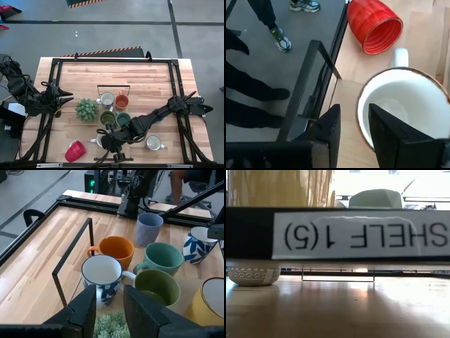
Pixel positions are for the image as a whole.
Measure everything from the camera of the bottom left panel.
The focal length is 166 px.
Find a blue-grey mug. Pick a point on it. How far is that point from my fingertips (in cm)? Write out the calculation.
Where the fingertips would meet: pixel (112, 292), depth ≈ 11.0 cm
Blue-grey mug: pixel (149, 228), depth ≈ 55.3 cm
Ahead = object depth − fingertip depth = 55.3 − 11.0 = 44.3 cm
Right of the fingertips ≈ 16.5 cm
Down from the fingertips ≈ -13.8 cm
Total distance = √(ahead² + right² + down²) = √(44.3² + 16.5² + (-13.8)²) = 49.2 cm
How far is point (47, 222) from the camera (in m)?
0.738
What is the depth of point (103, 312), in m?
0.394
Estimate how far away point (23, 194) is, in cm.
293.8
